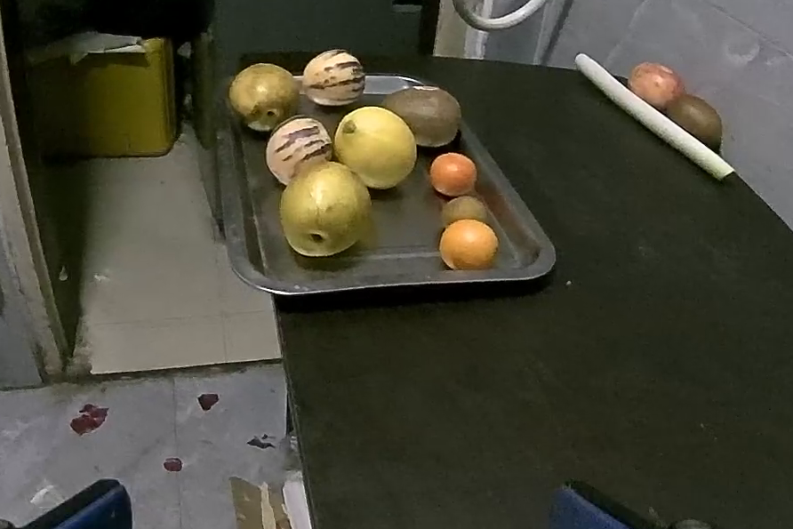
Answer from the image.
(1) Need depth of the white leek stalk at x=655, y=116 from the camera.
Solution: Close to 59.8 cm.
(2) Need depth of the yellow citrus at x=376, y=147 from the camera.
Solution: Close to 43.0 cm.
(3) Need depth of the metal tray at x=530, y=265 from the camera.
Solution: Close to 40.0 cm.
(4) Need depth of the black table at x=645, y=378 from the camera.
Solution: Close to 35.7 cm.
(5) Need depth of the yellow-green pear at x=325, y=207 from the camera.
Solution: Close to 37.2 cm.
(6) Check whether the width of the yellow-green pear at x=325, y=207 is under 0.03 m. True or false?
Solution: false
